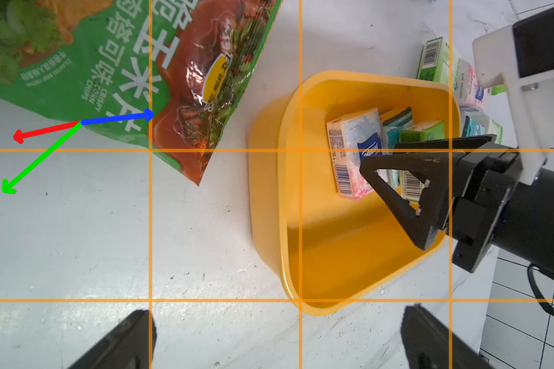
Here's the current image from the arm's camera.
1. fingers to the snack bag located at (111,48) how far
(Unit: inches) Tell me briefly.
5.0 inches.
